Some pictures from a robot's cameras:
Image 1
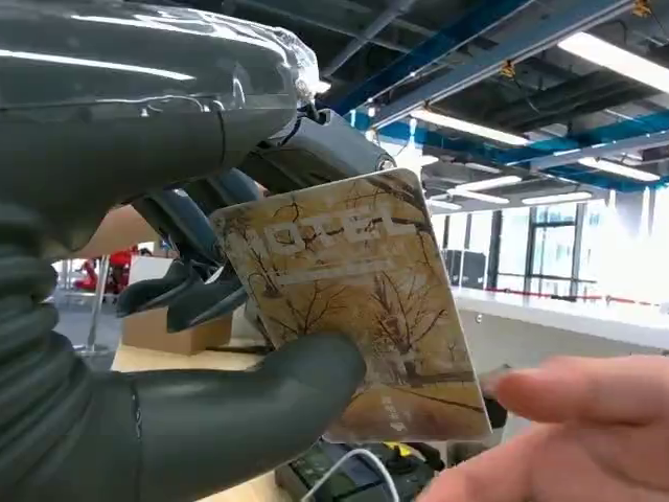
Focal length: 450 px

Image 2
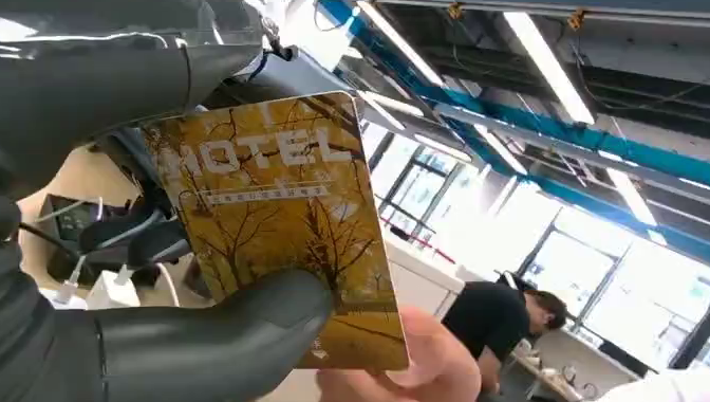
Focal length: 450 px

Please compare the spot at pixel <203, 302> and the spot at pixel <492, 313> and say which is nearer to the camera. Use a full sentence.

In the depth comparison of the spot at pixel <203, 302> and the spot at pixel <492, 313>, the closer one is the spot at pixel <203, 302>.

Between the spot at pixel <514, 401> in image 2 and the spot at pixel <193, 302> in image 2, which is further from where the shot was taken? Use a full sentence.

From the camera's viewpoint, the farther of the spot at pixel <193, 302> in image 2 and the spot at pixel <514, 401> in image 2 is the spot at pixel <514, 401> in image 2.

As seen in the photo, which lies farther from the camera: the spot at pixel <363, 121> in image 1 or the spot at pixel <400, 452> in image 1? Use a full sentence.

Of the spot at pixel <363, 121> in image 1 and the spot at pixel <400, 452> in image 1, the more remote from the camera is the spot at pixel <363, 121> in image 1.

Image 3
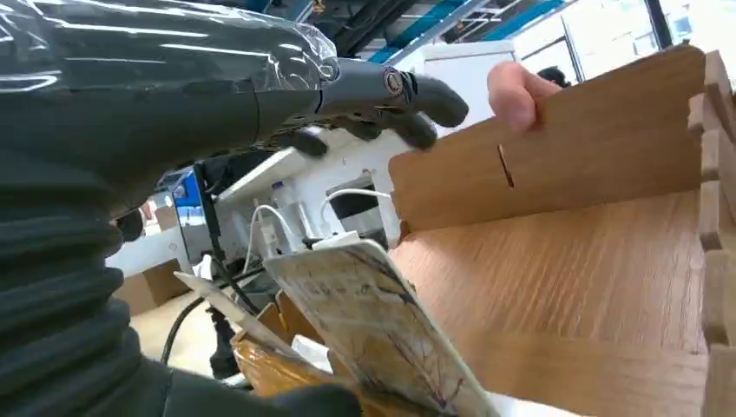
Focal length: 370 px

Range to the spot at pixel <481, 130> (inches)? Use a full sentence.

The distance between the lens and the spot at pixel <481, 130> is 9.2 inches.

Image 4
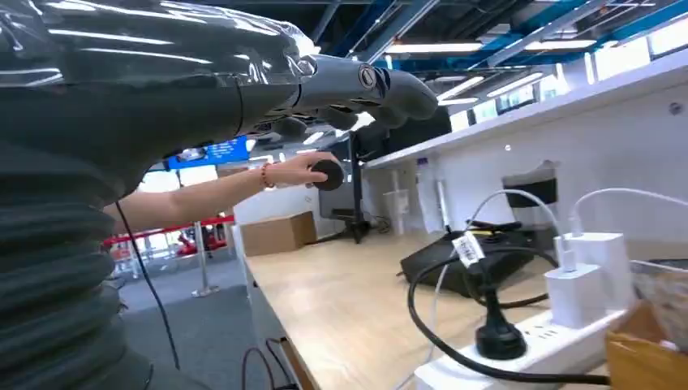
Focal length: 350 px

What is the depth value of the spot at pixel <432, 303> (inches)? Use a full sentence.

From the viewpoint of this photo, the spot at pixel <432, 303> is 19.1 inches away.

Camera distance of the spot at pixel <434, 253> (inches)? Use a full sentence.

The distance between the lens and the spot at pixel <434, 253> is 22.8 inches.

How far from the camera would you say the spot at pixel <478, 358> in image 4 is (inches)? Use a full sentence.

The distance from the camera to the spot at pixel <478, 358> in image 4 is 10.4 inches.

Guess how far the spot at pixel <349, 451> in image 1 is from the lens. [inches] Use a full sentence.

From where the picture was taken, the spot at pixel <349, 451> in image 1 is about 20.6 inches away.

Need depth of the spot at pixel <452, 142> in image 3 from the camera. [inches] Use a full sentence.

The camera sees the spot at pixel <452, 142> in image 3 at a depth of 9.8 inches.

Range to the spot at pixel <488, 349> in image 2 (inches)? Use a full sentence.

From where the picture was taken, the spot at pixel <488, 349> in image 2 is about 74.2 inches away.

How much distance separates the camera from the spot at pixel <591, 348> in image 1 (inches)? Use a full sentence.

The z-distance from the camera to the spot at pixel <591, 348> in image 1 is 20.7 inches.

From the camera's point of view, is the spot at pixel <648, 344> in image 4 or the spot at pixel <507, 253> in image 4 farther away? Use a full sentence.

Between the spot at pixel <507, 253> in image 4 and the spot at pixel <648, 344> in image 4, the object deeper in the scene is the spot at pixel <507, 253> in image 4.

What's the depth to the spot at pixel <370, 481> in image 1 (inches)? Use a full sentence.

The picture puts the spot at pixel <370, 481> in image 1 at a depth of 18.1 inches.

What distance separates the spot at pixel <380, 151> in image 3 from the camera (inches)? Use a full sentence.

Measured from the camera, the spot at pixel <380, 151> in image 3 is 29.0 inches away.

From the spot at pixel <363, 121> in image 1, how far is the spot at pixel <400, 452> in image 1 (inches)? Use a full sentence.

The estimated distance from the spot at pixel <400, 452> in image 1 to the spot at pixel <363, 121> in image 1 is 176.0 inches.

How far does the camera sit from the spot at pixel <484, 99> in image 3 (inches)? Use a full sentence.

The camera sees the spot at pixel <484, 99> in image 3 at a depth of 17.6 inches.

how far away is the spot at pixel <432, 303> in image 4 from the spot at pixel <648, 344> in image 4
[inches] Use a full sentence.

The actual distance between the spot at pixel <648, 344> in image 4 and the spot at pixel <432, 303> in image 4 is close to 12.7 inches.

